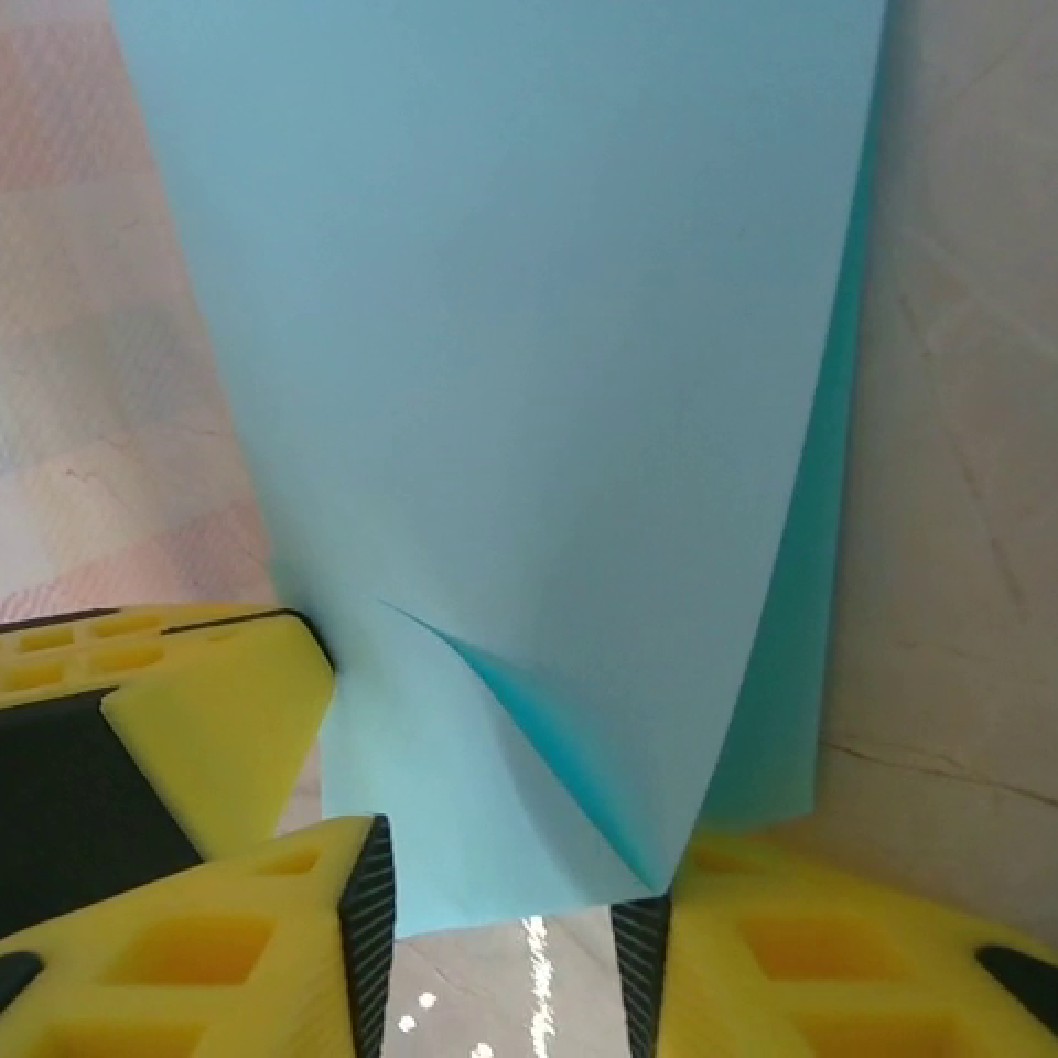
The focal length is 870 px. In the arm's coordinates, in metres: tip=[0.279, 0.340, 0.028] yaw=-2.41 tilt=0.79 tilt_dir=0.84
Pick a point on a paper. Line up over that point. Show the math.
Paper: at (514, 247)
Going straight down, the gripper lands at: (592, 782)
Error right in the picture ≈ -0.012 m
Error up in the picture ≈ 0.060 m
Picture right, in the arm's axes = (cos(yaw), sin(yaw)) = (cos(-2.41), sin(-2.41)) = (-0.744, -0.668)
Picture up, in the arm's axes = (-sin(yaw), cos(yaw)) = (0.668, -0.744)
Move = error right × picture right + error up × picture up = -0.012 × (-0.744, -0.668) + 0.060 × (0.668, -0.744) = (0.049, -0.037) m
New position = tip + move = (0.279, 0.340) + (0.049, -0.037) = (0.328, 0.303) m
Length of the move = √(0.049² + (-0.037)²) = 0.061 m
Lined up before moving (within 0.02 m)? 0.061 ≥ 0.02, so no
